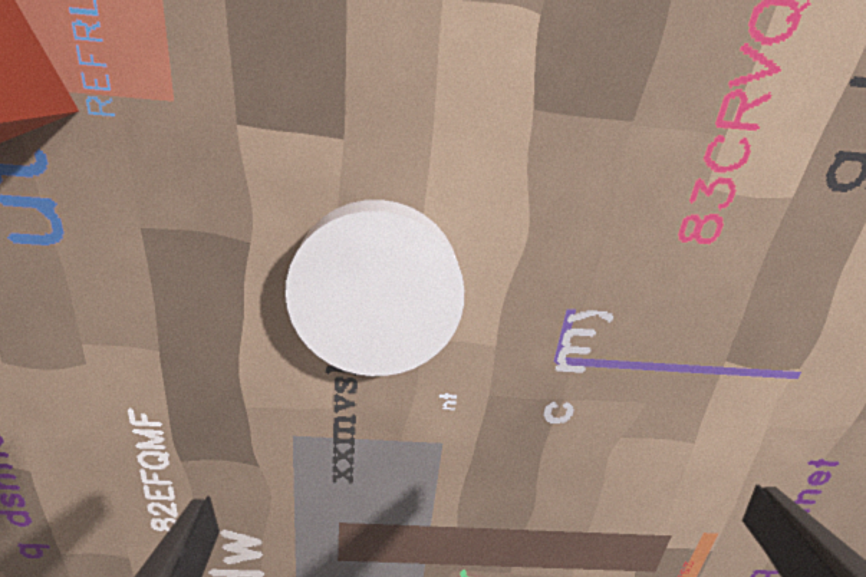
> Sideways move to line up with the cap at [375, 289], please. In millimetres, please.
22 left
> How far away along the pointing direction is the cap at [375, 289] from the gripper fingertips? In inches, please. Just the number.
2.4
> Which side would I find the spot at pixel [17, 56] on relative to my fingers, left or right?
left
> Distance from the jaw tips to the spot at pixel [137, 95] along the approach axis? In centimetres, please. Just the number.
7.2
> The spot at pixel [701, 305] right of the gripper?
Yep.
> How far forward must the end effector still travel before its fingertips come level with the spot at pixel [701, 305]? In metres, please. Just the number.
0.075
